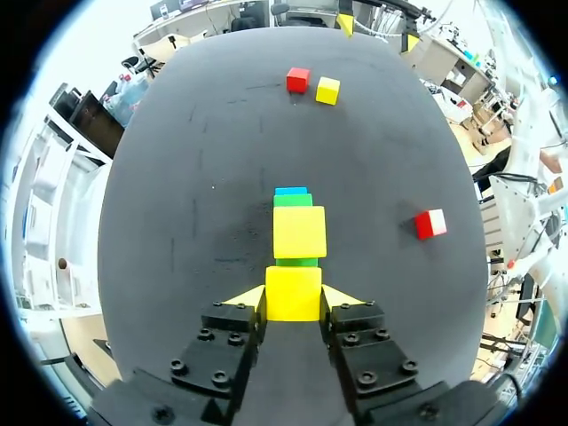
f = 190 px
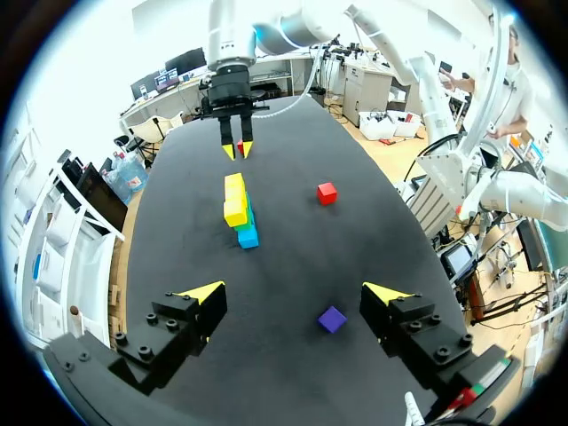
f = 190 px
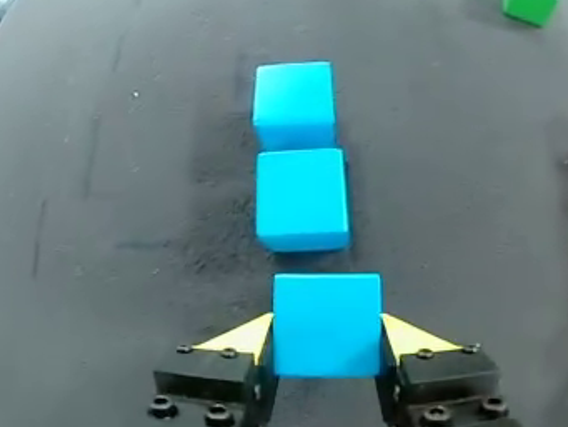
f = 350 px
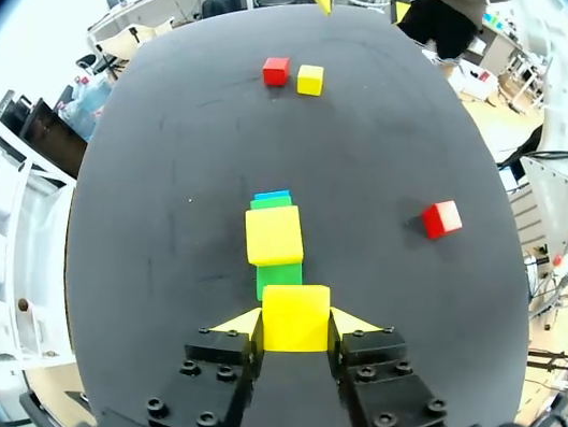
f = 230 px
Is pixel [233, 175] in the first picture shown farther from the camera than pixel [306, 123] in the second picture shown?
No
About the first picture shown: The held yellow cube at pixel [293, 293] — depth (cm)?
~10.2 cm
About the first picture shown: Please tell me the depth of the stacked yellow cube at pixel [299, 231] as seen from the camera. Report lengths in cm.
~10.8 cm
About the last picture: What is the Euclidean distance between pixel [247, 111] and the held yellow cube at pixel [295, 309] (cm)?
~25.5 cm
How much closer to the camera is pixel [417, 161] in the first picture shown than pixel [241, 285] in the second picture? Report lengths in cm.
7.0 cm
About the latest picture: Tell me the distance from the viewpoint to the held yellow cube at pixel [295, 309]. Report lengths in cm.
~9.9 cm
